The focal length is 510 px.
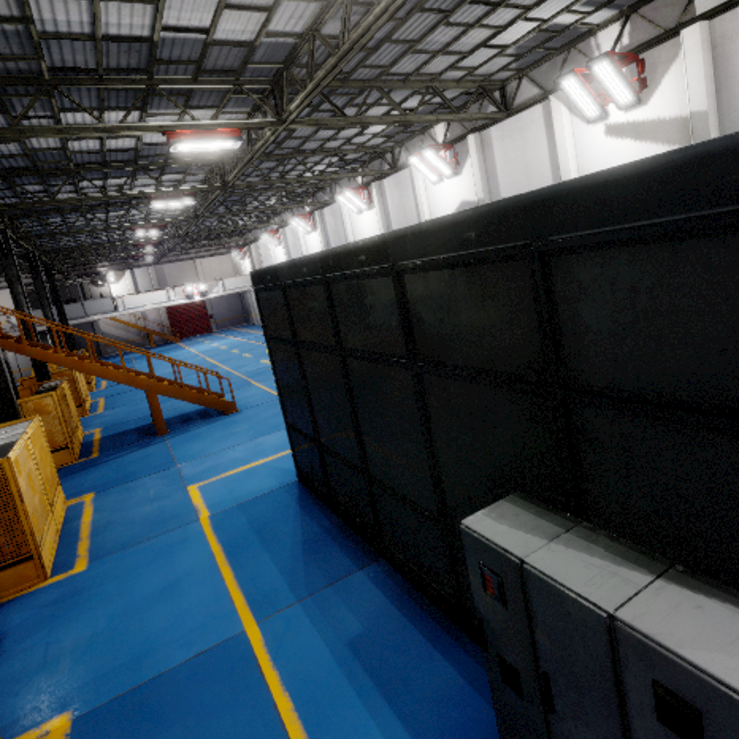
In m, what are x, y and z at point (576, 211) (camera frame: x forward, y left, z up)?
(2.89, -1.25, 0.96)

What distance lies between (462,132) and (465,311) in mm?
16056

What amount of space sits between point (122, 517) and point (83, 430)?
11107 mm

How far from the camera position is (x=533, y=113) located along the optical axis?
1461 cm

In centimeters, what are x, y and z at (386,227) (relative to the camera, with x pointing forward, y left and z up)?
(2444, -87, 705)

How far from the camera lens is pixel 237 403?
1992cm

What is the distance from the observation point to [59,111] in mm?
12303

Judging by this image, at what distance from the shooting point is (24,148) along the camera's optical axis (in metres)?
14.5

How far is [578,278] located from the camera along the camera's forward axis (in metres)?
3.09

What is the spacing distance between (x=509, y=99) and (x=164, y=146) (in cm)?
1136

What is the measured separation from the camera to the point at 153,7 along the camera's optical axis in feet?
28.0

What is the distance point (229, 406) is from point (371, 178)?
13.4 m

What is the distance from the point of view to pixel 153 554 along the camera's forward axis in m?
9.60

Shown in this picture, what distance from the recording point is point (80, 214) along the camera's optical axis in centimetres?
2412

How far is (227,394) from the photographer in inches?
869

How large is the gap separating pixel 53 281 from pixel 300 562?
33.5 meters

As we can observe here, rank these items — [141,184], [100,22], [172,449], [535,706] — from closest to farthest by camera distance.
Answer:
[535,706] → [100,22] → [172,449] → [141,184]

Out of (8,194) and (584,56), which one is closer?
(584,56)

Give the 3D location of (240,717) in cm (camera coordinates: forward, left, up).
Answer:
(565, 128, -352)

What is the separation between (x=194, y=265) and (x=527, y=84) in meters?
46.8

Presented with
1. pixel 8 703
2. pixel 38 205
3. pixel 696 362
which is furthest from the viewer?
pixel 38 205

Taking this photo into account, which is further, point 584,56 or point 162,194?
point 162,194

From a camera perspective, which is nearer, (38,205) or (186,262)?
(38,205)
